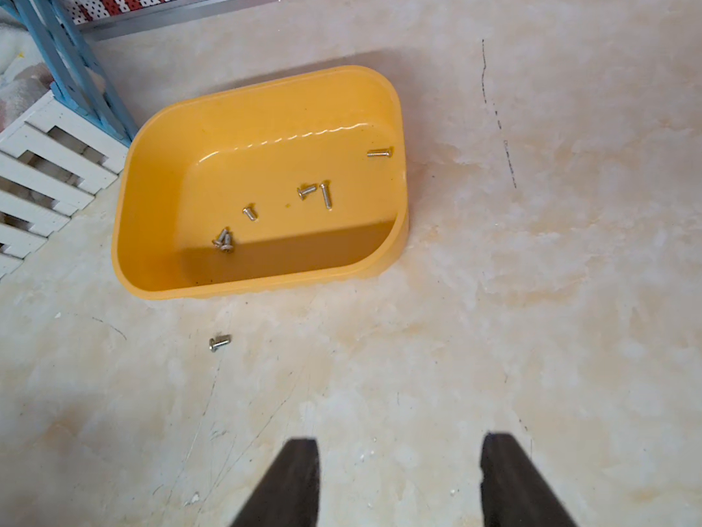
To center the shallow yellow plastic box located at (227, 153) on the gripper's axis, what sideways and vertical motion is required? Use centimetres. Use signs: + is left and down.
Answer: 16.7, 4.9
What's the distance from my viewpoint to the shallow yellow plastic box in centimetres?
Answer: 43.5
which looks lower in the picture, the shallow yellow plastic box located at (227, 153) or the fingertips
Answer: the fingertips
